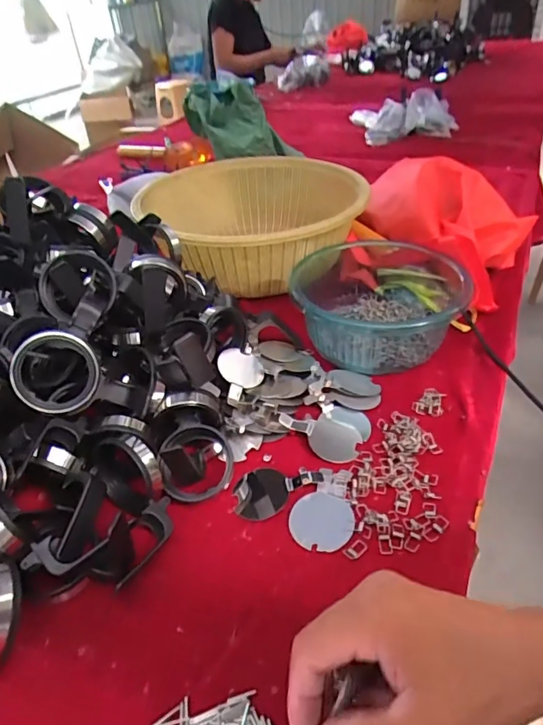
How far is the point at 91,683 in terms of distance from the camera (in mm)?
339

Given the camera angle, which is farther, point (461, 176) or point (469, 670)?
point (461, 176)

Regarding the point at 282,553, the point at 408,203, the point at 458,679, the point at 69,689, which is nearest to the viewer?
the point at 458,679

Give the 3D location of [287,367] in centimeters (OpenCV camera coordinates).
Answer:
(2.0, 0.7, 58.9)

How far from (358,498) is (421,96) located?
1.347 m

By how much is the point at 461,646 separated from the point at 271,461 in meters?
0.283

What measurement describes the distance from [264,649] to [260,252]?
455 millimetres

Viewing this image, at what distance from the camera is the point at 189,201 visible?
909mm

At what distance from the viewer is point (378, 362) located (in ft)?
1.949

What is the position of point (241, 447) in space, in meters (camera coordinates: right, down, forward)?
(-0.032, 0.090, 0.515)

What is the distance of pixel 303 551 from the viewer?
0.408 m

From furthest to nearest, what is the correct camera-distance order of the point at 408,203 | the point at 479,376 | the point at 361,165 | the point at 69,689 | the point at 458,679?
the point at 361,165 > the point at 408,203 > the point at 479,376 > the point at 69,689 > the point at 458,679

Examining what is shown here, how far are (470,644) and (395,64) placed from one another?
2700mm

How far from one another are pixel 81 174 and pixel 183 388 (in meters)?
1.101

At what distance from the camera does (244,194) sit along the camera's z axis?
928 mm

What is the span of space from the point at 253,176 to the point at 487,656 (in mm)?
851

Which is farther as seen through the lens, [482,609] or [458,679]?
[482,609]

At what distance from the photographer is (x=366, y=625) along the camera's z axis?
23.3 cm

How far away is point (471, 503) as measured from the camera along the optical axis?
17.15 inches

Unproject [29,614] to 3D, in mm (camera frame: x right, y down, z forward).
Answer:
(-187, 193, 374)

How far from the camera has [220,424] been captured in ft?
1.624

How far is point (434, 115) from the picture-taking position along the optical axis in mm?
1420

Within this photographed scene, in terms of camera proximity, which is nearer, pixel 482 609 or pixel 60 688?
pixel 482 609
